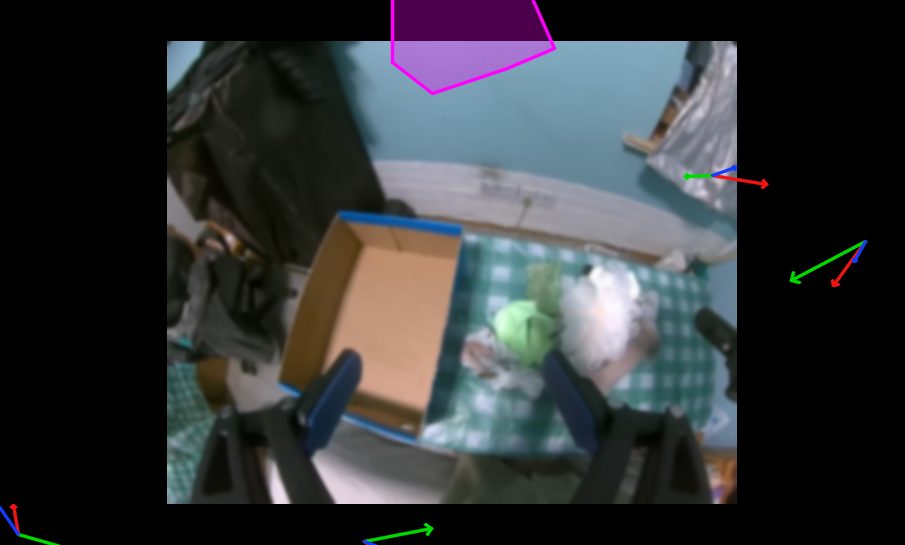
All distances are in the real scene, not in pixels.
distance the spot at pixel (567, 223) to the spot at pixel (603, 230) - 20.5 centimeters
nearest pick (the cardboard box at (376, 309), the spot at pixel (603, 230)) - the cardboard box at (376, 309)
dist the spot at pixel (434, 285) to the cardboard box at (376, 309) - 11.9 centimeters
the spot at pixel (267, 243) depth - 66.9 centimeters
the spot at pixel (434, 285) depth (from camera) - 45.8 centimeters
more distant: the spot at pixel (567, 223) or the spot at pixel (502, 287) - the spot at pixel (567, 223)
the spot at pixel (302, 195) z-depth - 61.7 centimeters
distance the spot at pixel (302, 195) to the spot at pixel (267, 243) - 23.2 centimeters
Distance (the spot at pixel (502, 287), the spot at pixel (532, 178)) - 66.2 centimeters
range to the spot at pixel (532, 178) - 91.8 centimeters
